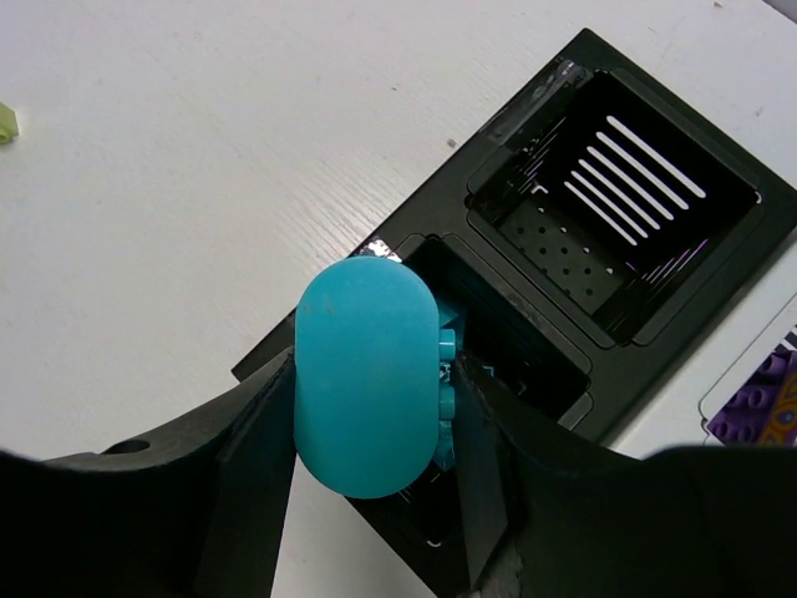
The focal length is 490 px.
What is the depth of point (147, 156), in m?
0.328
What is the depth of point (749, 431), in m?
0.203
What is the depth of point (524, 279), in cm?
17.1
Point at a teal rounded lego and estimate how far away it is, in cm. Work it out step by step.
Pixel: (365, 374)
Endpoints: (368, 499), (381, 256)
Apparent span = √((381 - 368)² + (499 - 256)²) = 243 px
Physical span ≈ 6.4 cm
Distance = focal length · physical span / apparent span = 490 · 6.4 / 243 = 12.9 cm
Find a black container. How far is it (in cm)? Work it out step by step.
Pixel: (442, 219)
Endpoints: (476, 133), (702, 336)
Apparent span = √((702 - 476)² + (336 - 133)²) = 304 px
Physical span ≈ 10.7 cm
Distance = focal length · physical span / apparent span = 490 · 10.7 / 304 = 17.2 cm
